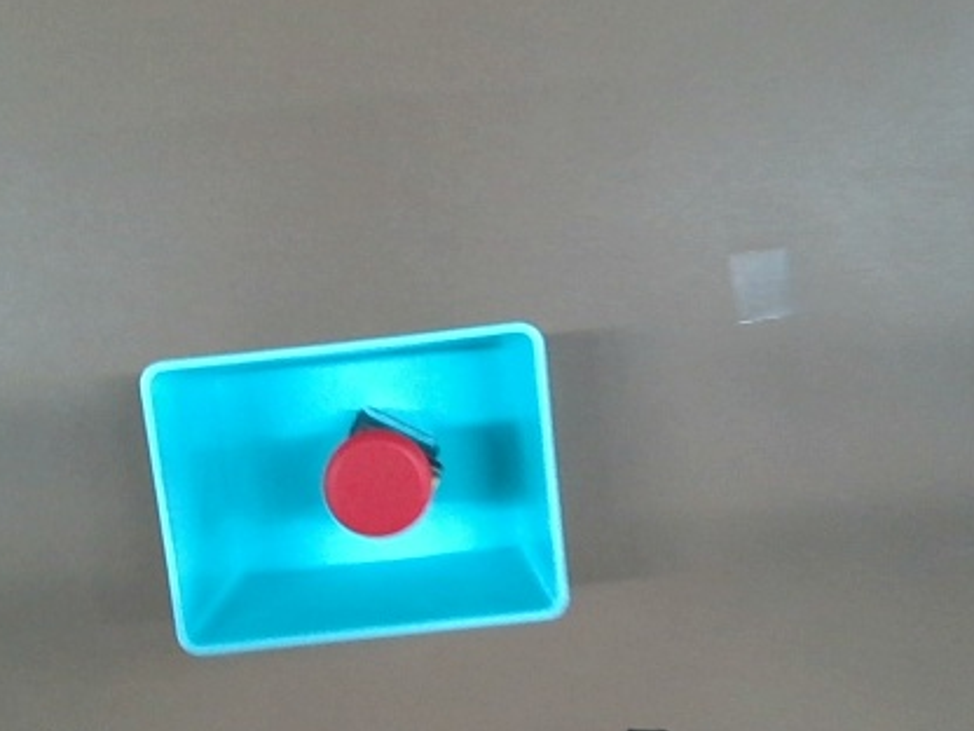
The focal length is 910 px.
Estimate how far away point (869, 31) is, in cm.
37.5
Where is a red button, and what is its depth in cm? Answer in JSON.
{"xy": [378, 479], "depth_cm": 32.8}
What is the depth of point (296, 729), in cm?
42.0
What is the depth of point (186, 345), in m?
0.396
